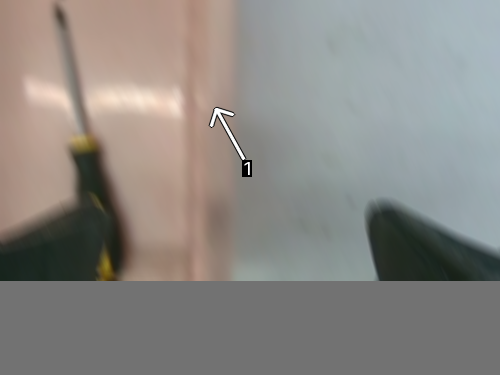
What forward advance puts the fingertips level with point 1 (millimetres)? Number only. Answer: 59
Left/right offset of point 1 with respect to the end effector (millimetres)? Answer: left: 10
